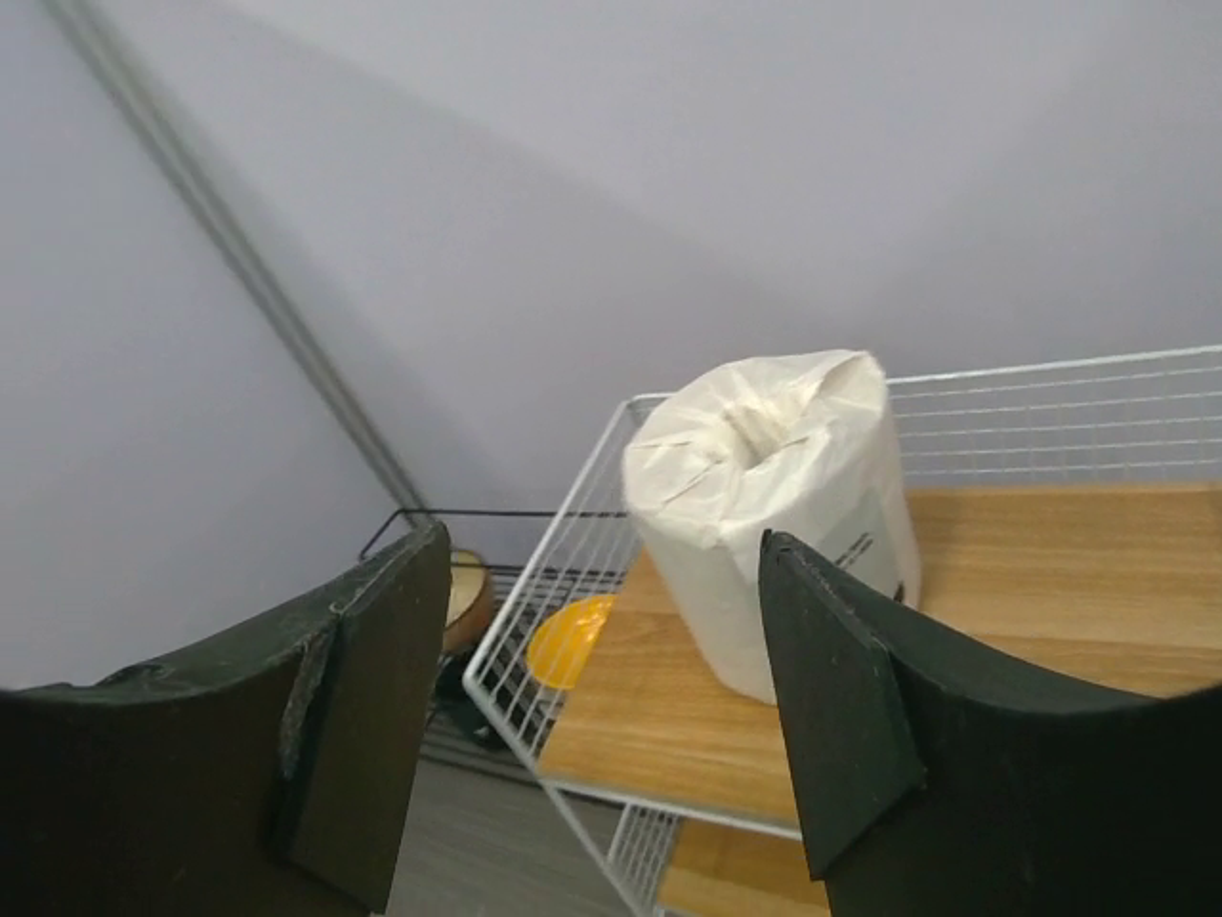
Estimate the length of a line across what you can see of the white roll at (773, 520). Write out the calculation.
Actual size ≈ 9.7 cm
Endpoints: (664, 578), (898, 456)
Apparent size = √((898 − 664)² + (578 − 456)²) = 264 px
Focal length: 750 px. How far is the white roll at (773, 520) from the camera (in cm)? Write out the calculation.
Distance = focal length × actual size / apparent size = 750 × 9.7 / 264 = 27.6 cm
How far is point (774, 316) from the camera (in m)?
0.621
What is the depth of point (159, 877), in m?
0.061
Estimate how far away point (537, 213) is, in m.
0.657
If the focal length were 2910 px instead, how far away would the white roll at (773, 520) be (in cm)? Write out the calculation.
Distance = focal length × actual size / apparent size = 2910 × 9.7 / 264 = 106.9 cm
